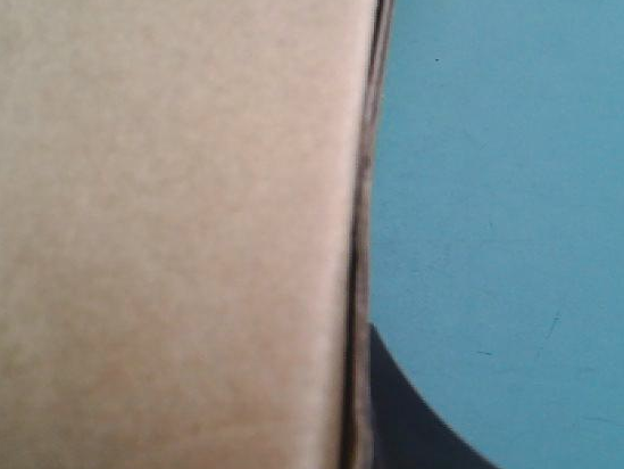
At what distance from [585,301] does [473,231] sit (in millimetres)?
61

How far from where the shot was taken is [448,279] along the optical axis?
0.907 ft

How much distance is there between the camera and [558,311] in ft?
0.879

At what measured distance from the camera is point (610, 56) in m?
0.312

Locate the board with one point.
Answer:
[154, 229]

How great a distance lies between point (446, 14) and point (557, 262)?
6.28 inches

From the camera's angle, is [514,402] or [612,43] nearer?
[514,402]

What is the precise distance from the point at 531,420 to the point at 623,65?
200 mm

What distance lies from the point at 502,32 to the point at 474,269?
14.5 cm

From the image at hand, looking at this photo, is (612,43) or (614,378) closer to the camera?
(614,378)

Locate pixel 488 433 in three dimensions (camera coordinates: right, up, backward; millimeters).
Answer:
(78, -88, -252)

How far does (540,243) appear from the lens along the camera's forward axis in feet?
0.918

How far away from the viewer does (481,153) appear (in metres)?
0.298

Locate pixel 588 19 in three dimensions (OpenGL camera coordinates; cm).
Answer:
(16.0, 12.4, -32.1)

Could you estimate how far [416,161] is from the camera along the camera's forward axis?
0.299 m

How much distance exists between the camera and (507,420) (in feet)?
0.832

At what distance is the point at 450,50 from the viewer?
32.1 cm
